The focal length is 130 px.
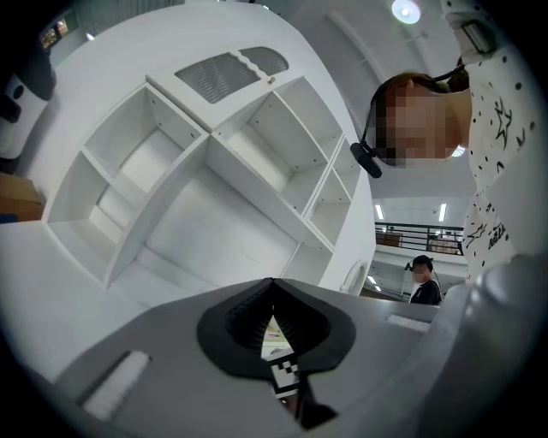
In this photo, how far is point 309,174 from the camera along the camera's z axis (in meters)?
0.598

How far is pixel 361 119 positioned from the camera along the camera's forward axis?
314.8cm

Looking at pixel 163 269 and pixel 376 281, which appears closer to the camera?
pixel 163 269

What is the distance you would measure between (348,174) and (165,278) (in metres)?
1.186

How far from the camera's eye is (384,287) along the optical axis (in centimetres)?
492.2

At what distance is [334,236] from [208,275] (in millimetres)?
641

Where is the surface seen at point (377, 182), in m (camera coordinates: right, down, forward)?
(3.941, -1.295, 4.059)

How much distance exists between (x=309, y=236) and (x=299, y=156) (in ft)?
1.315

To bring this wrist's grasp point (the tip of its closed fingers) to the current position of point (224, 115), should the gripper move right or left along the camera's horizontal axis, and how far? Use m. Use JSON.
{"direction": "left", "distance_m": 0.140}

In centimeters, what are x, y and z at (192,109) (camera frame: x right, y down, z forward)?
(-20.7, -27.1, 23.8)

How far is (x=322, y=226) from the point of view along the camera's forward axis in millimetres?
724

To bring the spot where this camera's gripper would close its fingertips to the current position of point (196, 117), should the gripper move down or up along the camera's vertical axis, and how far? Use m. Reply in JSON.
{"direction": "up", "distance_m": 0.306}

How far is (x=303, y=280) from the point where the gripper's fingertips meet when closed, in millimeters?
592

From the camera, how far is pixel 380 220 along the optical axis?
473.5 centimetres

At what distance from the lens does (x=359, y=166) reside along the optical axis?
0.754 m

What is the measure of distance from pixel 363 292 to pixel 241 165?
8148 mm

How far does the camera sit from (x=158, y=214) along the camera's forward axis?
0.362 meters

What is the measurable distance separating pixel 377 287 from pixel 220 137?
815.0 cm

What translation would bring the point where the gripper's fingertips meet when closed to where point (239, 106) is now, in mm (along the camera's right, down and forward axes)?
(-108, -375, 192)

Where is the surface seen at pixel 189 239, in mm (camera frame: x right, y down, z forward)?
(-351, 98, 479)

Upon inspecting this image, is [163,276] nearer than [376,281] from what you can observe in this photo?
Yes

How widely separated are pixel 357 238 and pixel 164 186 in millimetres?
1637

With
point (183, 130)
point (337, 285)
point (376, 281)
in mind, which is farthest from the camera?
point (376, 281)

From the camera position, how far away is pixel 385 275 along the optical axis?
13.904 feet

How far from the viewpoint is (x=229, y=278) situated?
57.1cm

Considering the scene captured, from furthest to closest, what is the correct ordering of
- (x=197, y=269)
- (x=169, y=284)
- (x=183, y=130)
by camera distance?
(x=197, y=269), (x=169, y=284), (x=183, y=130)

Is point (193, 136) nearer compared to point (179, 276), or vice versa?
point (193, 136)
